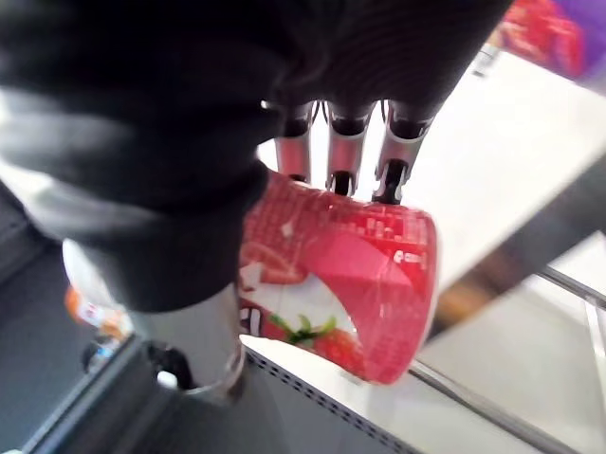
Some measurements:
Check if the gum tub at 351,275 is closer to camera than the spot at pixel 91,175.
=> No
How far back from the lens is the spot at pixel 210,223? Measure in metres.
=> Its depth is about 0.06 m.
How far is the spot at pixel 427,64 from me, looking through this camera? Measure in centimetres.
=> The spot at pixel 427,64 sits about 7 cm away.
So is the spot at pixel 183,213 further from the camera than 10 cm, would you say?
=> No
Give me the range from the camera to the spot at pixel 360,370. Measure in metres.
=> It's 0.10 m away.
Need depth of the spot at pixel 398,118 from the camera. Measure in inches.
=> 4 in.
